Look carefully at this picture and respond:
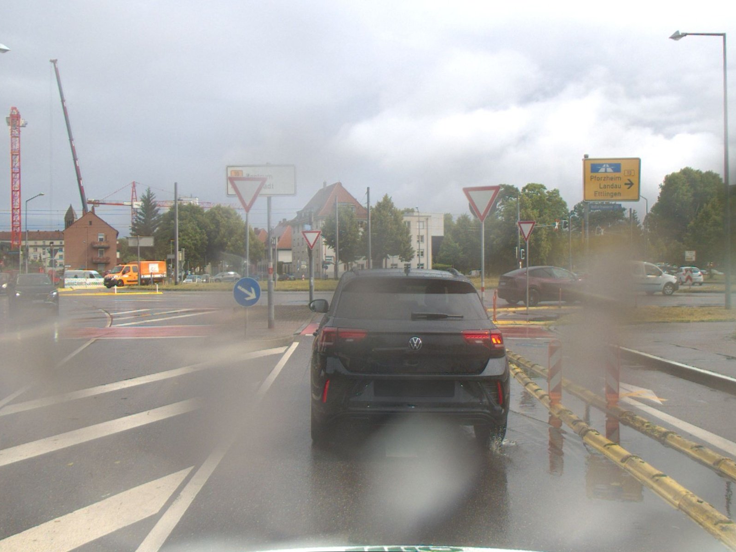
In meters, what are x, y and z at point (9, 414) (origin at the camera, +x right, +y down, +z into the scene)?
(-4.08, 1.50, 8.44)

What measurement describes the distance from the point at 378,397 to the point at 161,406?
11.7 feet

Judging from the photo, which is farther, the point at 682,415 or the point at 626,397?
the point at 626,397

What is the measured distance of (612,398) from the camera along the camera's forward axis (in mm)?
8419

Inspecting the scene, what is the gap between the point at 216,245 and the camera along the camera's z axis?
15.3 m

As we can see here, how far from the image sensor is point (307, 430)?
6.01 meters

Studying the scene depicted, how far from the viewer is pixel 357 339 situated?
20.1ft

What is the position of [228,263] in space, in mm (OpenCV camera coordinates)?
(-2892, -244, 15418)

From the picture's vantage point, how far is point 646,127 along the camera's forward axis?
762 inches

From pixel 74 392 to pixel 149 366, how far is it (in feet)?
7.52

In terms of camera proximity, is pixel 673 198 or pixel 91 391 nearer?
pixel 91 391

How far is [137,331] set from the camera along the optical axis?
20175 millimetres

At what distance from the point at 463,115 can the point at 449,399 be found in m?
10.3

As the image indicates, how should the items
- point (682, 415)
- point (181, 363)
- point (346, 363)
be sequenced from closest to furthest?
point (346, 363), point (682, 415), point (181, 363)

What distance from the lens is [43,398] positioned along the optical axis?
9305mm

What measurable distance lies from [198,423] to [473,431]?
3039 millimetres

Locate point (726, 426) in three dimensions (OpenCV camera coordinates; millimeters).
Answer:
(3730, 1492, 7761)

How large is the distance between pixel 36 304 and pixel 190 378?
24.1m

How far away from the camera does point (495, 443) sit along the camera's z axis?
6093mm

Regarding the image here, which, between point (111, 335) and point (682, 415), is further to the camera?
point (111, 335)

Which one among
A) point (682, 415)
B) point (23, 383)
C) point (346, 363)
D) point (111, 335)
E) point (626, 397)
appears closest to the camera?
point (346, 363)

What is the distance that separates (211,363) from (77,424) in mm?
5065

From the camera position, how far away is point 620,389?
1015 centimetres
